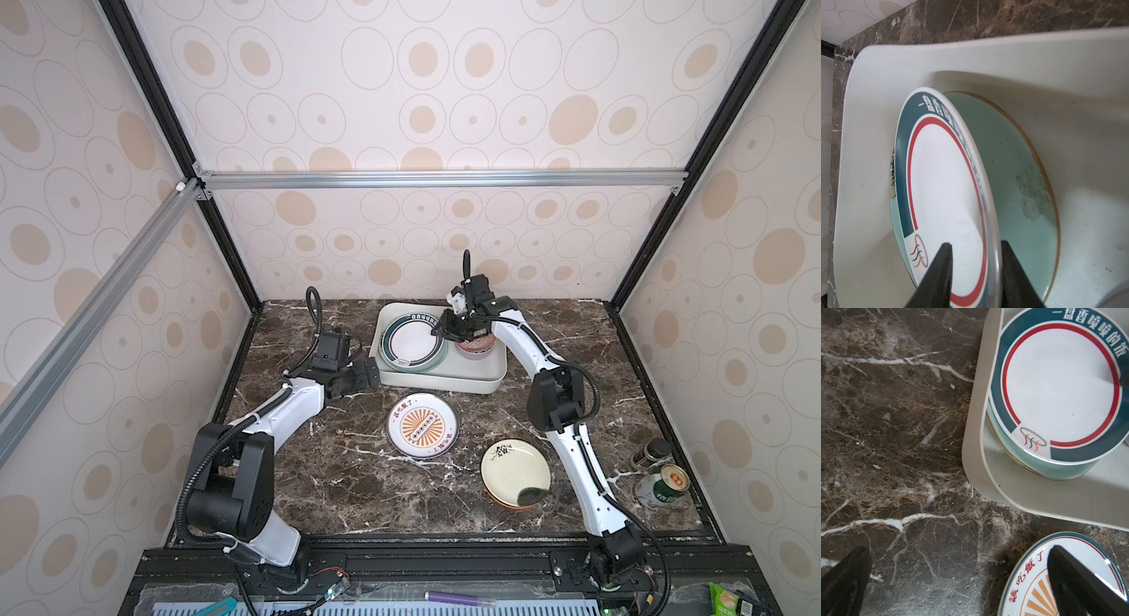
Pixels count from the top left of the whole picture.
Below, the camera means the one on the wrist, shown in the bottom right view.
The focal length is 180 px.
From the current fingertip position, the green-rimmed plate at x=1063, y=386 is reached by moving 124 millimeters to the right, 60 millimeters up and 158 millimeters forward.
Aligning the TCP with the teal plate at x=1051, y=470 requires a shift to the right.
